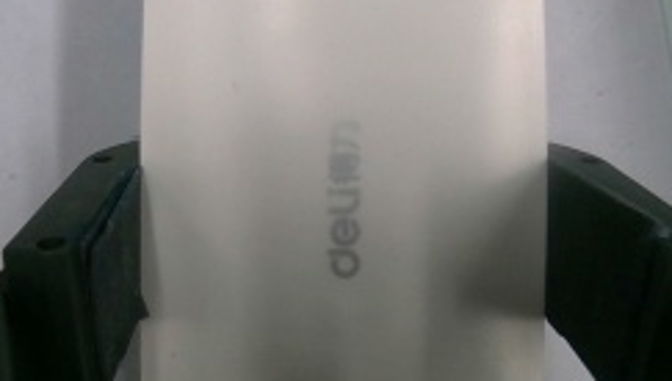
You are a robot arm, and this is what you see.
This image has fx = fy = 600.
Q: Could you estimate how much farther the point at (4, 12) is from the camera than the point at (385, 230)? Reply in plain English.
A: 2.3 centimeters.
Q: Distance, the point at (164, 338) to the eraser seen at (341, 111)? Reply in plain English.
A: Best guess: 4.3 centimeters.
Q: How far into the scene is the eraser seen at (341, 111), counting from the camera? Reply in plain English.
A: Close to 8.6 centimeters.
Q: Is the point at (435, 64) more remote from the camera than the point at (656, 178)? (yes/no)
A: no
